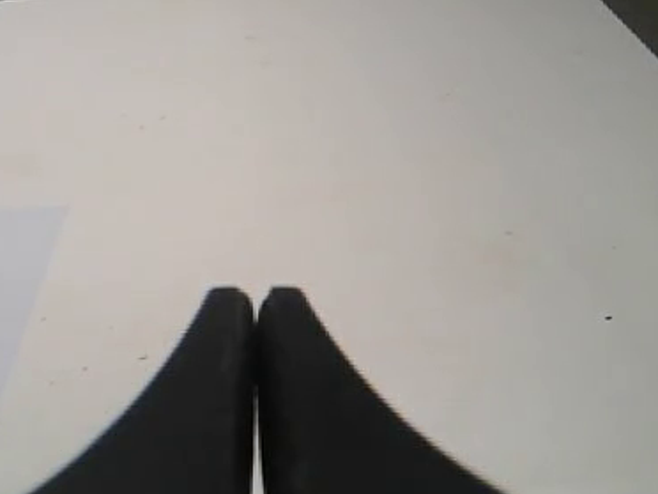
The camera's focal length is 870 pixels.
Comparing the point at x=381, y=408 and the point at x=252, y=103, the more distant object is the point at x=252, y=103.
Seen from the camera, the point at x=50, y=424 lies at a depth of 12.9 inches.
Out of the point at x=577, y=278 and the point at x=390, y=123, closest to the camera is the point at x=577, y=278.
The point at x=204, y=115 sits 19.4 inches from the camera.
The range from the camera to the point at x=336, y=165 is 17.7 inches.
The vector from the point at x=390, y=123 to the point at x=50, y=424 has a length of 9.6 inches.
